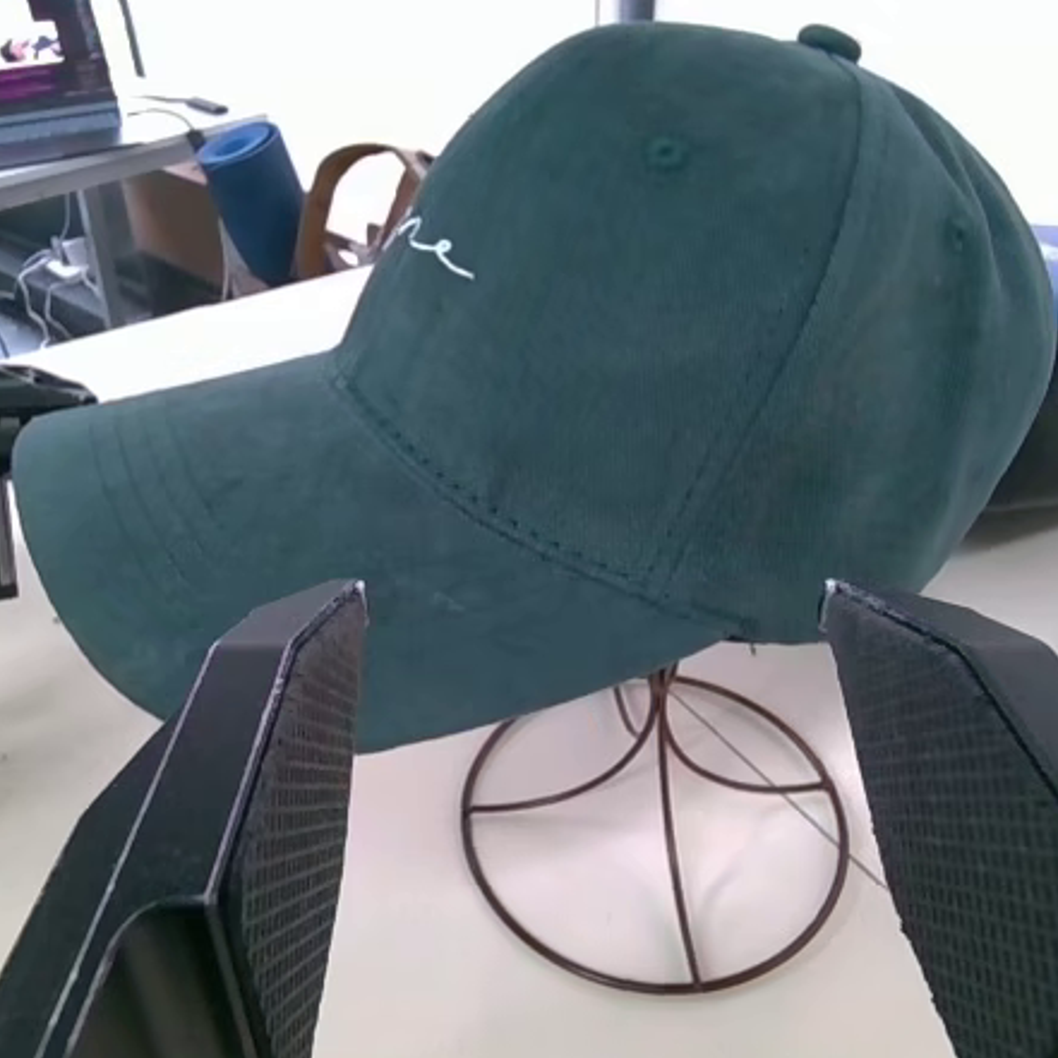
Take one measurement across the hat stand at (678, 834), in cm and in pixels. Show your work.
Physical size ≈ 15.4 cm
Opposite edges: (484, 899), (833, 783)
Size in the image = √((833 − 484)² + (899 − 783)²) = 368 px
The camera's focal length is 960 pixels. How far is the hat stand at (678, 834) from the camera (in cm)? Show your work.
Distance = focal length × physical size ÷ size in the image = 960 × 15.4 ÷ 368 = 40.2 cm
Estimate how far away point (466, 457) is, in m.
0.211
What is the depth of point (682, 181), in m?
0.191
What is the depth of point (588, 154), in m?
0.199
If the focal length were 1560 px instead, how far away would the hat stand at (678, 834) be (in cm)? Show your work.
Distance = focal length × physical size ÷ size in the image = 1560 × 15.4 ÷ 368 = 65.3 cm
